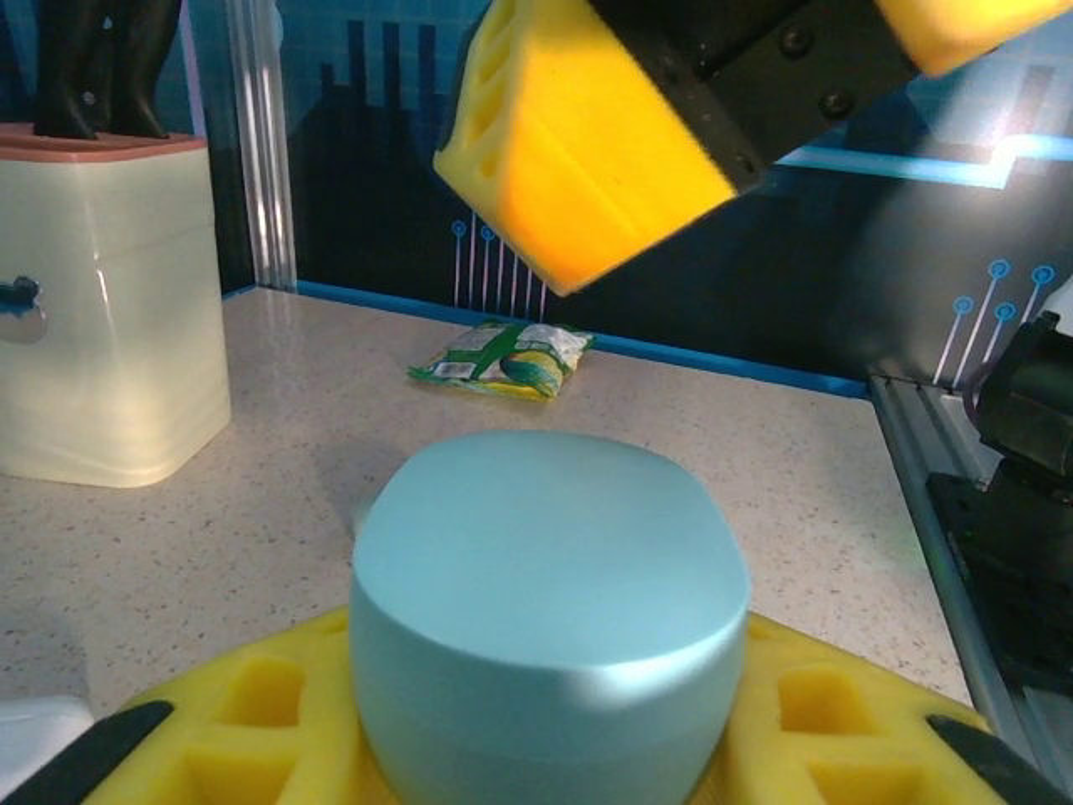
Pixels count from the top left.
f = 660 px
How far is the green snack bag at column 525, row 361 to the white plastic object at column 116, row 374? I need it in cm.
Around 30.4 cm.
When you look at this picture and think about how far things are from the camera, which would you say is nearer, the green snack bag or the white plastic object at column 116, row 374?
The white plastic object.
